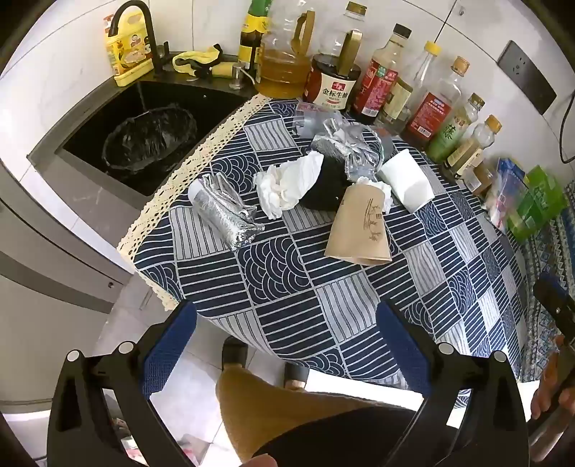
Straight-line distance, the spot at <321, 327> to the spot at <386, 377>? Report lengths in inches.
~4.5 inches

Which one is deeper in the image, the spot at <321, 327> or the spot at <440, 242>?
The more distant is the spot at <440, 242>.

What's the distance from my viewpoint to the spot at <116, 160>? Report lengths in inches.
15.8 inches or so.

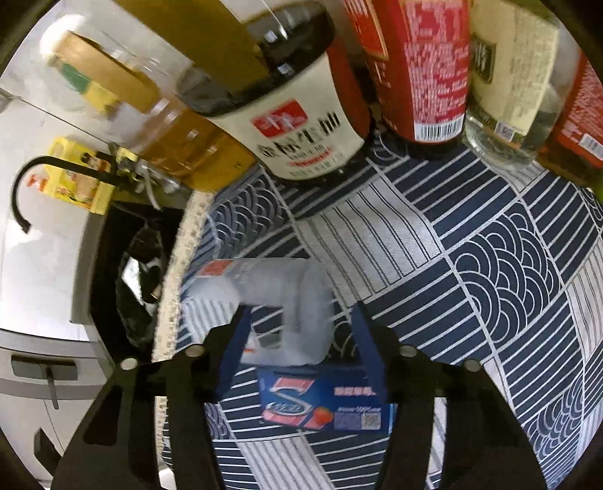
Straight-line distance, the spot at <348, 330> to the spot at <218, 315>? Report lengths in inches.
~4.4 inches

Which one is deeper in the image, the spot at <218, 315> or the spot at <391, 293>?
The more distant is the spot at <218, 315>.

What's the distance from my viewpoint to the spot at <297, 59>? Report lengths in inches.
3.0 inches or so.

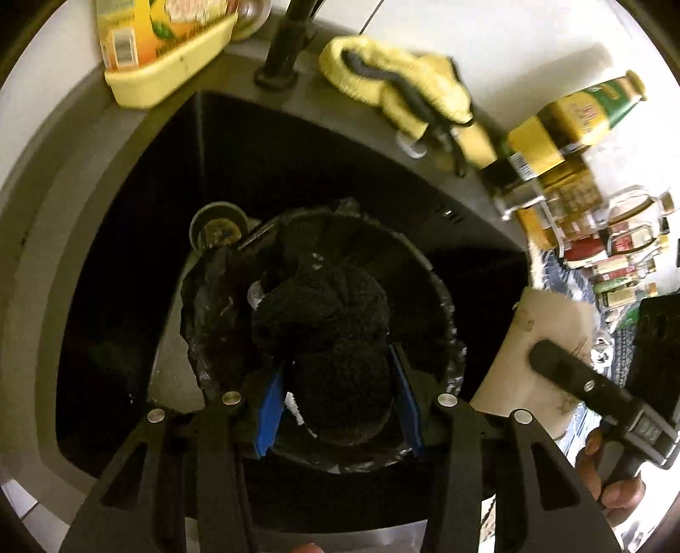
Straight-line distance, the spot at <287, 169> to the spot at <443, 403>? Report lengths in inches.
~9.4 inches

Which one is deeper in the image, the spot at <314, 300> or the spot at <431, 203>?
The more distant is the spot at <431, 203>.

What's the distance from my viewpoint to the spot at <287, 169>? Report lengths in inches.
9.3 inches or so.

